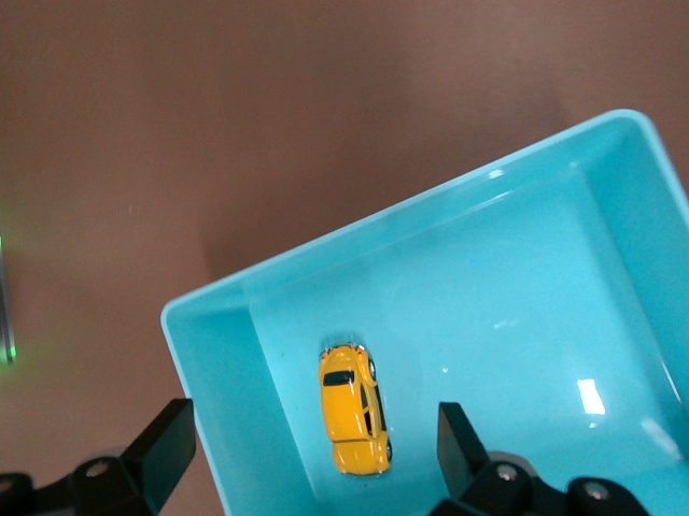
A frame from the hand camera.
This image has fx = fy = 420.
[request] The yellow beetle car: nearer than 31 cm to the end effector's fingertips? Yes or no?
[reply] yes
[request] Must the jaws be moved left so they line up with the teal bin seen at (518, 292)? Yes or no?
[reply] no
[request] How far must you still advance to be level with the teal bin?
[reply] The fingertips would draw level with the teal bin after a forward move of 14.7 cm.
